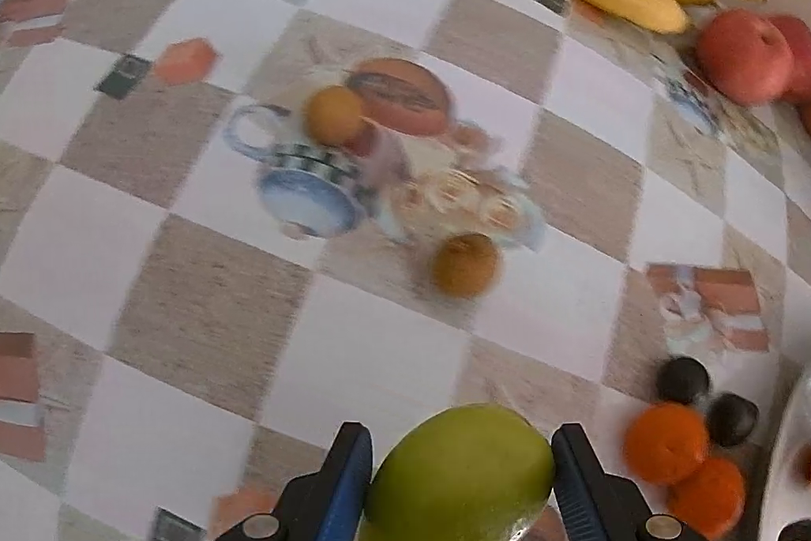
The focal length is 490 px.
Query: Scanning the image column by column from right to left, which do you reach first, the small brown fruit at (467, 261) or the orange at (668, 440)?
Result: the orange
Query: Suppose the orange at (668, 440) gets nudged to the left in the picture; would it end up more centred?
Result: yes
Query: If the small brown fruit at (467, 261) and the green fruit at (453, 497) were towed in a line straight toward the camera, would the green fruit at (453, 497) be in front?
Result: yes
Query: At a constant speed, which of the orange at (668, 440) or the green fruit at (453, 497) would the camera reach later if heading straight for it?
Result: the orange
